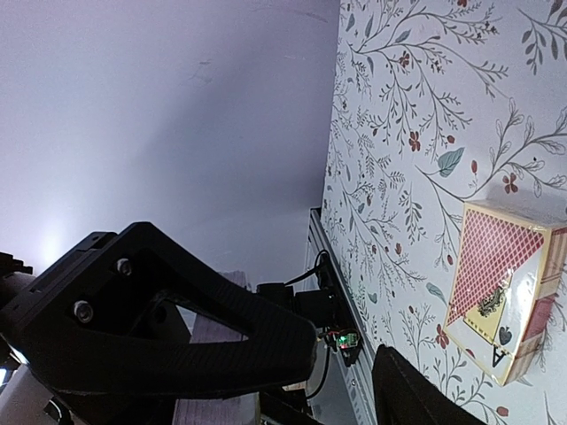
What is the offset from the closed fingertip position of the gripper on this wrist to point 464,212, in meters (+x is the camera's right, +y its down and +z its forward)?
(0.104, -0.052, 0.064)

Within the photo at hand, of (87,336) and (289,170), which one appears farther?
(289,170)

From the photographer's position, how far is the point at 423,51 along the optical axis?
20.4cm

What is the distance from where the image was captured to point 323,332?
1.484ft

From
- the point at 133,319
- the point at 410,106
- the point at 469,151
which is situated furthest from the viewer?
the point at 410,106

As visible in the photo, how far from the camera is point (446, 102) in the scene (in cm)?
18.7

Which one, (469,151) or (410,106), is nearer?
(469,151)

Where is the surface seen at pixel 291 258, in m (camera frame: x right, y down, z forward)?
(0.015, 0.109, 0.694)

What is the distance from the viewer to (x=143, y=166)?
519 mm

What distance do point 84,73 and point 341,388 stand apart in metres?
0.695

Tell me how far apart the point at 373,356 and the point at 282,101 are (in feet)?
1.370

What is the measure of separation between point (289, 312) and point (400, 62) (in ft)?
0.835

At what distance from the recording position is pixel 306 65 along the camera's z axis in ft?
1.525

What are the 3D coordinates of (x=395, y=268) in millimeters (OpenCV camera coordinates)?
(110, 58, 286)

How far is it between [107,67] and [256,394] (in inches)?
20.84

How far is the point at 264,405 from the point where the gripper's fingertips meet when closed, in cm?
3.6

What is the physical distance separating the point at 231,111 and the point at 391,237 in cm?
34.2

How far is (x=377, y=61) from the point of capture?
28.2 cm

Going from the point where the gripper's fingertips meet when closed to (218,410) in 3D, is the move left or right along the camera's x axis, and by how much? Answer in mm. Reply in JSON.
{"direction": "left", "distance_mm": 17}

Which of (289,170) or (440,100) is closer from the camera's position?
(440,100)

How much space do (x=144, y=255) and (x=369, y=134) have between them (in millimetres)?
292

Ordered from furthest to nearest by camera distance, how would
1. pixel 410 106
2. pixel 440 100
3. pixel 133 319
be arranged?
pixel 410 106, pixel 440 100, pixel 133 319

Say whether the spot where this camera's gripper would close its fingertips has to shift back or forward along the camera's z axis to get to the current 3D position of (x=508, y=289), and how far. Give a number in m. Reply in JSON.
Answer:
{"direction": "forward", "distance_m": 0.027}

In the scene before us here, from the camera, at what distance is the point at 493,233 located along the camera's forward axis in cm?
13.3

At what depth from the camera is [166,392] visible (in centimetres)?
6.0

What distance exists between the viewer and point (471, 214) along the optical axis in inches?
5.95

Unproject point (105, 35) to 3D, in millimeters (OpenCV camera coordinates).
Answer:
(-292, -284, 375)
